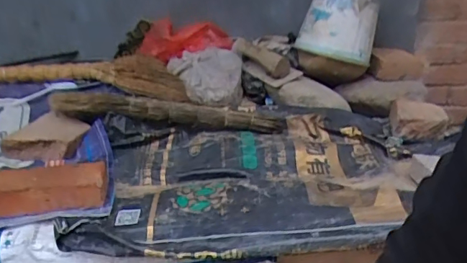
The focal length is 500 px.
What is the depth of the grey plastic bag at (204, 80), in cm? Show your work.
Edge pixels: (167, 68), (241, 68)
True span ≈ 19.4 cm
Apparent span = 241 - 167 = 74 px
Distance = focal length * true span / apparent span = 500 * 19.4 / 74 = 131.1 cm
